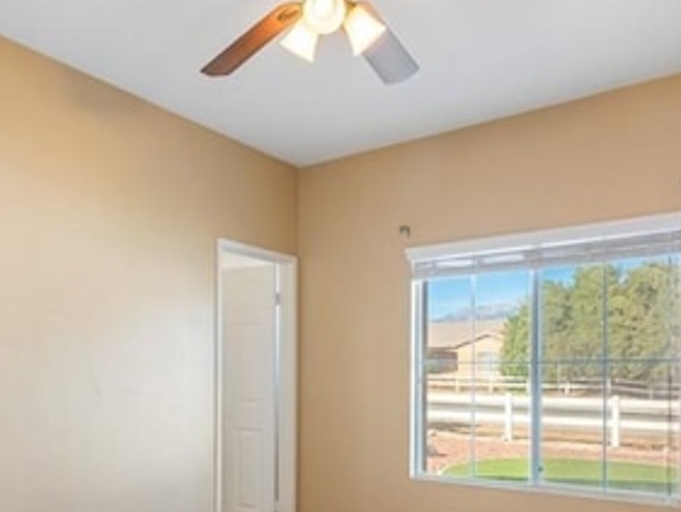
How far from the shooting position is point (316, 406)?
4.68 metres

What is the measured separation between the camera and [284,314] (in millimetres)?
4840

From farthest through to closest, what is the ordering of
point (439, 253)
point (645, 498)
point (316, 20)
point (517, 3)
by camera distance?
point (439, 253)
point (645, 498)
point (517, 3)
point (316, 20)

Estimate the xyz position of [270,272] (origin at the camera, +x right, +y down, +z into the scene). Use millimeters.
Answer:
(-536, 143, 4925)

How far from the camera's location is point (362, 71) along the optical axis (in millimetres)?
3559

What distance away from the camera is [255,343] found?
16.1ft

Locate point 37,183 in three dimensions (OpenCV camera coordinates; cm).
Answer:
(-144, -34, 311)

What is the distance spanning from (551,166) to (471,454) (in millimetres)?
1732

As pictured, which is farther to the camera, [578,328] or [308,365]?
[308,365]

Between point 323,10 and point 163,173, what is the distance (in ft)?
6.48

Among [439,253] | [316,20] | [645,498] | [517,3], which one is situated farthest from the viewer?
[439,253]

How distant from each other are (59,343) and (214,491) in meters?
1.42

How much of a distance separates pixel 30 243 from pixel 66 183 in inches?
15.1

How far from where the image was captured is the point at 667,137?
12.4 feet

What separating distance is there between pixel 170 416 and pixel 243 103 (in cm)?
180

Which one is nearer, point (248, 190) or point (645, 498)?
point (645, 498)

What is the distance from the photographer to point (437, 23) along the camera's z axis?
312 cm

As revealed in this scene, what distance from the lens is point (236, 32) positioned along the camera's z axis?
10.2 ft

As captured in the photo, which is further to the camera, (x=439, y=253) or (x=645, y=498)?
(x=439, y=253)

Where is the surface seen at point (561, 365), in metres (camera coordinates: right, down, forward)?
(1.21, 0.64, 3.97)

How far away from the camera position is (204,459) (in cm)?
387

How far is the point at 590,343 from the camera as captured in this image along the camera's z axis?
3.90 m

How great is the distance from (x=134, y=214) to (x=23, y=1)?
3.88ft
